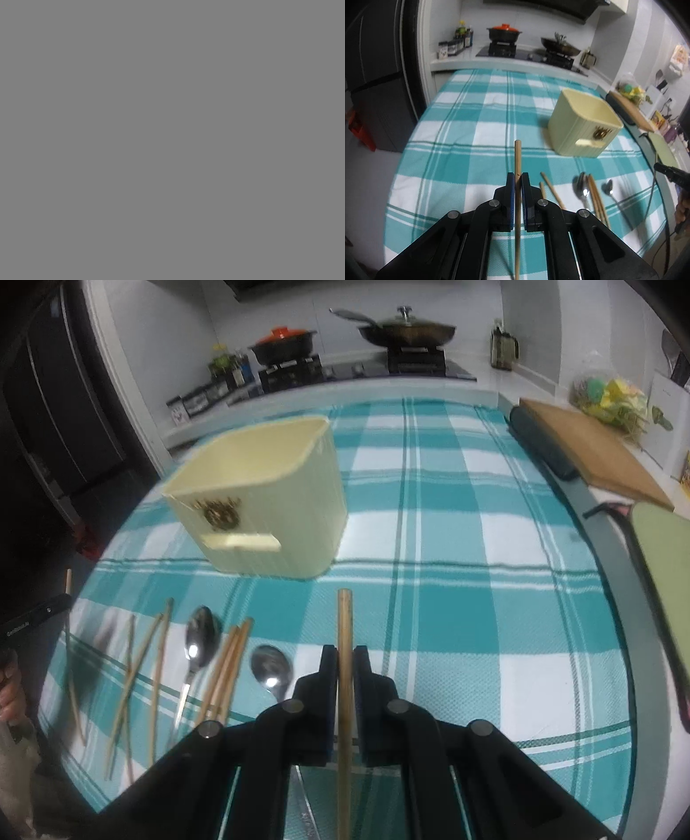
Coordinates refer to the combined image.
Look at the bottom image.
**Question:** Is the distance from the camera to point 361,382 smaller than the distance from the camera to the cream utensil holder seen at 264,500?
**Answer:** No.

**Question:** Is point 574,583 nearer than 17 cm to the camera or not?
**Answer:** No.

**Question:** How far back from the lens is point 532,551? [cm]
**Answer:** Roughly 25 cm.

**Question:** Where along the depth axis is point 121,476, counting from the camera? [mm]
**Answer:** Roughly 769 mm.

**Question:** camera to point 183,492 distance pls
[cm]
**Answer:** Roughly 21 cm.

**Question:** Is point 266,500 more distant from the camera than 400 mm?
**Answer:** No.

